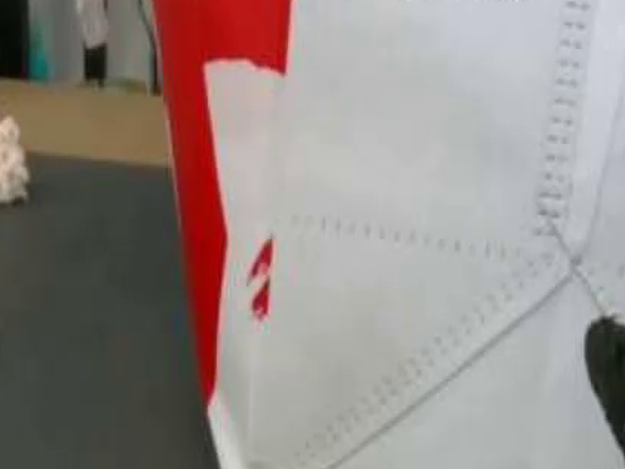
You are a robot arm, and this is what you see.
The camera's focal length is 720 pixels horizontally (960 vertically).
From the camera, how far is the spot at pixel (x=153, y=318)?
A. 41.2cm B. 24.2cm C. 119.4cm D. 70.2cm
A. 41.2cm
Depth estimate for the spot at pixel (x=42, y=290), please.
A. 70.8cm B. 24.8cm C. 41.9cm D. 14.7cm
C. 41.9cm
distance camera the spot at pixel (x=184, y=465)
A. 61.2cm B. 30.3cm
B. 30.3cm
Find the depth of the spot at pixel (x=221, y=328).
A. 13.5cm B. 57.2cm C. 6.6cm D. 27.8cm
D. 27.8cm
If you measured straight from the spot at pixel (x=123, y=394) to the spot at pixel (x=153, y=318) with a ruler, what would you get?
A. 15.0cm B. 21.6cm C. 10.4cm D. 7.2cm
D. 7.2cm
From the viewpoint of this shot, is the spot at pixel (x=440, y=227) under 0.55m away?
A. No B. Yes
B. Yes
